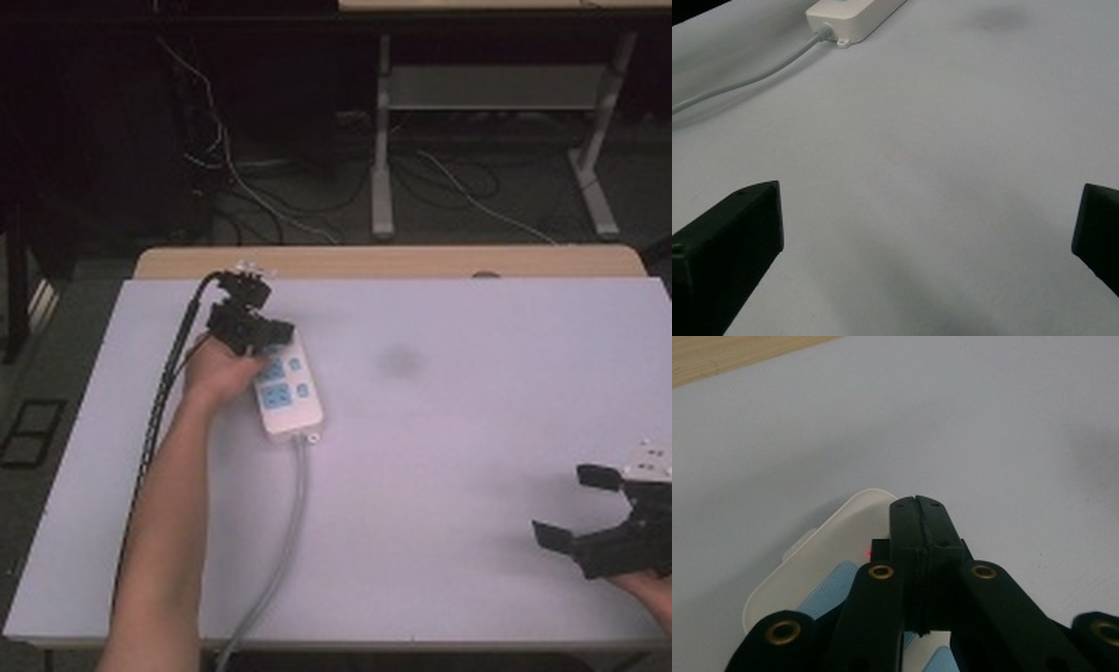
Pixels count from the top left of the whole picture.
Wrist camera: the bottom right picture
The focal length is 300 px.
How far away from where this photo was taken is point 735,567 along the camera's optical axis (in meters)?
0.125

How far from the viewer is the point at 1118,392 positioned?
0.711 feet

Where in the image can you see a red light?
(869, 553)

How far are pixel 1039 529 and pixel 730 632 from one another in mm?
149

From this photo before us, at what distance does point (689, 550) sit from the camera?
0.124 m

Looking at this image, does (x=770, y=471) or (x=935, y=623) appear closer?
(x=935, y=623)

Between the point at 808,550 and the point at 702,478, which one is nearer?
the point at 808,550

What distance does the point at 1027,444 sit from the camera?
0.595 feet

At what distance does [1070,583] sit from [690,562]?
0.563 feet

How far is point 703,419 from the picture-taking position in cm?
15.2

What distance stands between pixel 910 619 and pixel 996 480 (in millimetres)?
108

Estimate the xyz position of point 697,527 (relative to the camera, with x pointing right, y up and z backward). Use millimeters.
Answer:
(-87, -10, -129)

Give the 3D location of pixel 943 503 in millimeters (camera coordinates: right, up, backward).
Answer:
(24, 0, -155)

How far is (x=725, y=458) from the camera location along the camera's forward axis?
14.5 cm

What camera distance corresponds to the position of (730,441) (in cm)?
15.0

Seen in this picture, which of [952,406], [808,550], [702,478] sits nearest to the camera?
[808,550]

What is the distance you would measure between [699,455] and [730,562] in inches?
2.26

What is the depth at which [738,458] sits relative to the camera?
146mm
